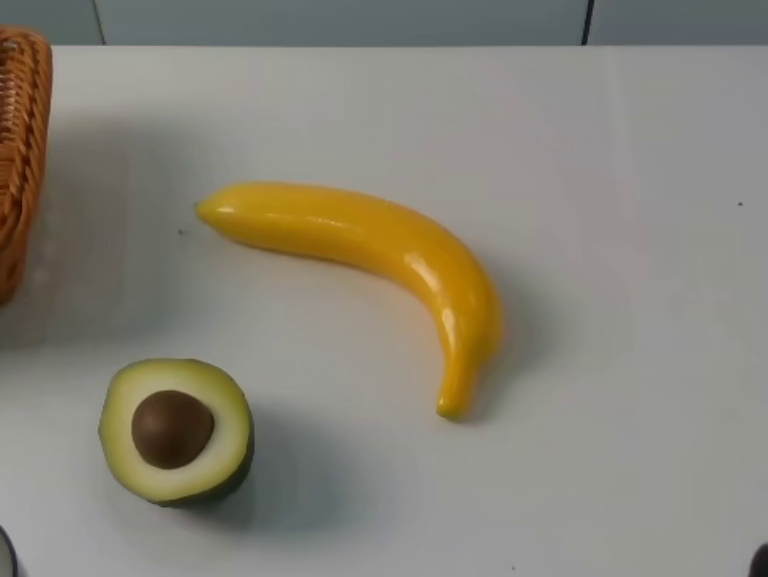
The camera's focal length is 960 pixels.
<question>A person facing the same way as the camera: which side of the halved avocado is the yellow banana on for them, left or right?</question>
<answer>Right</answer>
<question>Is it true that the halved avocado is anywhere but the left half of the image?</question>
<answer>No</answer>
